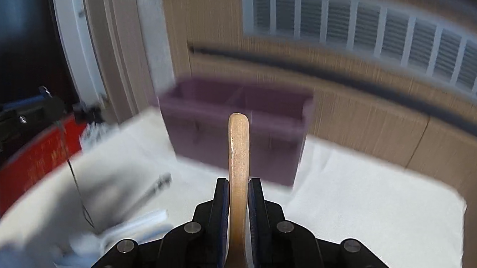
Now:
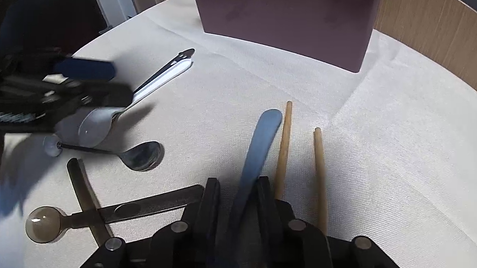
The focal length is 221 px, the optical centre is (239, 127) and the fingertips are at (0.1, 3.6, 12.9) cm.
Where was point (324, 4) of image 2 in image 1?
[262, 153]
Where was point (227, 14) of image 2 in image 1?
[194, 140]
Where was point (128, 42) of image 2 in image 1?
[117, 160]
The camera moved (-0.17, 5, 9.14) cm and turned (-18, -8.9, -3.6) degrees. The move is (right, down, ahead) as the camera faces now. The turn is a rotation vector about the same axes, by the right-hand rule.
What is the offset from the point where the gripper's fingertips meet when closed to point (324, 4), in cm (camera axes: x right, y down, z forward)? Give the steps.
Match in image 1: (262, 153)
Lens distortion: too large to triangulate
Depth by eye ~ 14.2 cm
Right of the camera ~ 6.6 cm
Down from the camera ~ -9.5 cm
Offset = (right, down, depth) - fingertips = (6.6, -9.5, 14.2) - (0.1, 3.6, 12.9) = (6.5, -13.1, 1.3) cm
Would the fingertips close on that exact spot? no
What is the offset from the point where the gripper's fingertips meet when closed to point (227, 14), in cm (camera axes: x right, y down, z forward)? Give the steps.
Match in image 1: (194, 140)
Lens distortion: too large to triangulate
Depth by eye ~ 20.3 cm
Right of the camera ~ -1.2 cm
Down from the camera ~ -11.4 cm
Offset = (right, down, depth) - fingertips = (-1.2, -11.4, 20.3) - (0.1, 3.6, 12.9) = (-1.3, -15.0, 7.4) cm
Would the fingertips close on that exact spot? no
